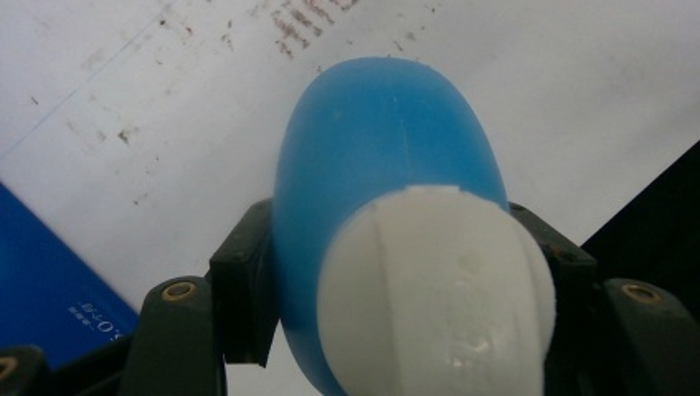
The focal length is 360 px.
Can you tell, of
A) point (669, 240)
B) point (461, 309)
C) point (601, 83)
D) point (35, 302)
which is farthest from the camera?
point (669, 240)

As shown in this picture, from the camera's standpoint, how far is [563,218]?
24.7 cm

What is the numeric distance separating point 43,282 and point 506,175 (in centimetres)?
30.4

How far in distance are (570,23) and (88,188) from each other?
13.22 inches

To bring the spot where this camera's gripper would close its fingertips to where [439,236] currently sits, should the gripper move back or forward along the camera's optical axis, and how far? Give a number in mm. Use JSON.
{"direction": "back", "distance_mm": 56}

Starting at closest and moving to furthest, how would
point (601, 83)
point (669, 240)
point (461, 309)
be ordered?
point (461, 309) → point (601, 83) → point (669, 240)

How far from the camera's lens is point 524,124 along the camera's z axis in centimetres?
24.1

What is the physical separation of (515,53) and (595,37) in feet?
0.183

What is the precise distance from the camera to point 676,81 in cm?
24.3

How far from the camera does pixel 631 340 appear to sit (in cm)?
5.6

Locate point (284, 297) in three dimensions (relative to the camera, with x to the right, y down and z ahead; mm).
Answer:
(-15, 22, 81)

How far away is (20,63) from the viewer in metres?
0.223

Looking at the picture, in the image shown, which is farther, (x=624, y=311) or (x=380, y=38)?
(x=380, y=38)

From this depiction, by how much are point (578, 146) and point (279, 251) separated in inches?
9.50

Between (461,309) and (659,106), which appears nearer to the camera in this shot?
(461,309)

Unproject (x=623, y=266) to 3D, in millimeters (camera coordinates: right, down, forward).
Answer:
(265, 66, 345)

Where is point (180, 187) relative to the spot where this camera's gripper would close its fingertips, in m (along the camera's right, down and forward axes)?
(-0.120, -0.015, 0.119)

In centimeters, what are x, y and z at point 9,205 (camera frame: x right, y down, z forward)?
(-21.0, 0.4, 21.9)

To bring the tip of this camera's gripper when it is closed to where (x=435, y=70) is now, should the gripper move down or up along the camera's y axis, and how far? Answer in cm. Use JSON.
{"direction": "up", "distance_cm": 9.2}

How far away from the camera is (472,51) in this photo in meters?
0.236

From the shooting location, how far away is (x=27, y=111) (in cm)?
22.5

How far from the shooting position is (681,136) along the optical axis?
24.6 centimetres

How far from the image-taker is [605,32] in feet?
0.785

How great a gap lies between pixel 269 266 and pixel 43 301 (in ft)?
0.733

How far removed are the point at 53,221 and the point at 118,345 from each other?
8.79 inches

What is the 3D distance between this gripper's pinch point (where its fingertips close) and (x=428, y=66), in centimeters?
15.6

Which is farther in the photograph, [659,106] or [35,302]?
[659,106]
